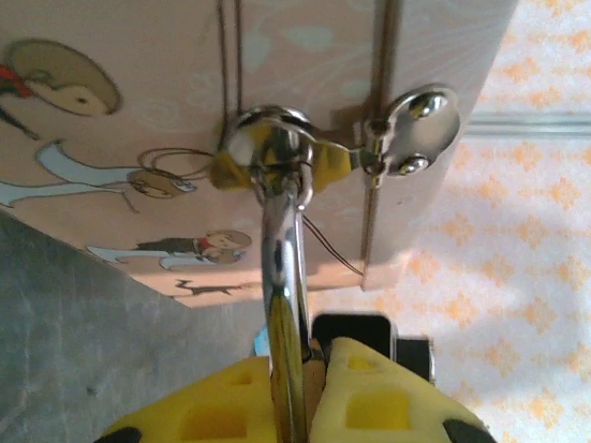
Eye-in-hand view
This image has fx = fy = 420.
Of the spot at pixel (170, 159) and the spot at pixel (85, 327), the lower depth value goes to the spot at pixel (170, 159).
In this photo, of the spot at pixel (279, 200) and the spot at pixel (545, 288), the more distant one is the spot at pixel (545, 288).
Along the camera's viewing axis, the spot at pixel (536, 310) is 27 in out.
